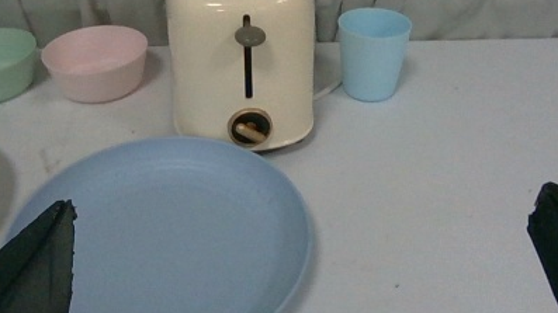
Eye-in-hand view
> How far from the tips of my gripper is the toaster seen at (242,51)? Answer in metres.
It's 0.371 metres.
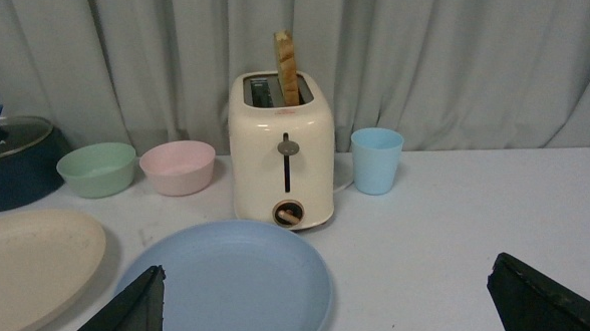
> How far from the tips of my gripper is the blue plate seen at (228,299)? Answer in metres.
It's 0.351 metres.
